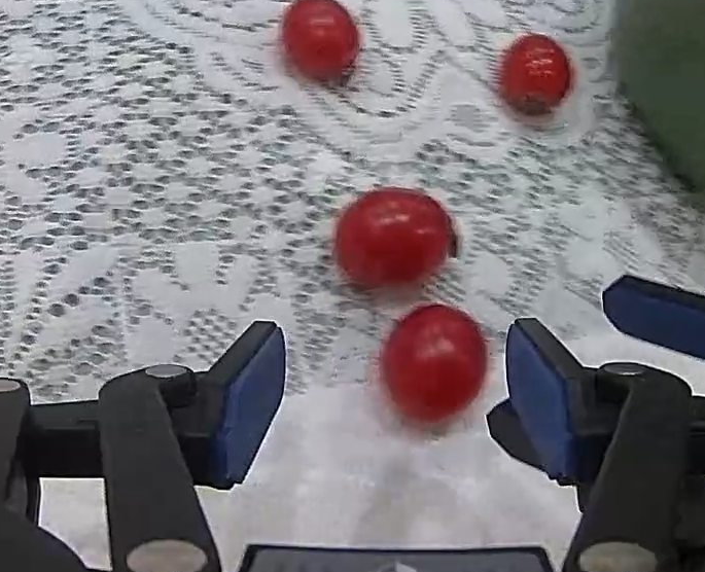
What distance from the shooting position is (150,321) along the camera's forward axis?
20.6 centimetres

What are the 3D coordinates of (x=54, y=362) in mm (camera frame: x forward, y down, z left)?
(192, 22, 78)

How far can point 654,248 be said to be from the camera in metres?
0.280

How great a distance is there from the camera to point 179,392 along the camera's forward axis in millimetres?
107

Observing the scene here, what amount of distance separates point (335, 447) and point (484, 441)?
45mm

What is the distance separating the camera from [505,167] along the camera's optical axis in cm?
27.3

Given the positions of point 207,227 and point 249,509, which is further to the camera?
point 207,227

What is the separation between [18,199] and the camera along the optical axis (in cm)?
20.8

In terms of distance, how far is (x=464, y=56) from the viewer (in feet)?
0.964

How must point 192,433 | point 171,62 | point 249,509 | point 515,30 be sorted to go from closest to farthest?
1. point 192,433
2. point 249,509
3. point 171,62
4. point 515,30

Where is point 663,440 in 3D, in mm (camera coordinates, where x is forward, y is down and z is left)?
(84, 19, -36)

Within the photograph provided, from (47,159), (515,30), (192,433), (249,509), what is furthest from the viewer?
(515,30)

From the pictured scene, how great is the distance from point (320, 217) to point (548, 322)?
0.269 ft

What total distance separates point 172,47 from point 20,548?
0.214m

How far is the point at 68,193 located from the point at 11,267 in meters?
0.029

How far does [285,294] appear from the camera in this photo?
0.223 meters

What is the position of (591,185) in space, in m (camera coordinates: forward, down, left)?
(0.283, -0.037, -0.091)

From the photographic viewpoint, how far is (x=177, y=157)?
0.232 metres

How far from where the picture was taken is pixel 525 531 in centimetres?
21.3

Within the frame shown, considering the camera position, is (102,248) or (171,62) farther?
(171,62)

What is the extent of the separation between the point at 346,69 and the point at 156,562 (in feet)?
0.703

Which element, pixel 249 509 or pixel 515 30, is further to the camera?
pixel 515 30

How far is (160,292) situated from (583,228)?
15.2 centimetres
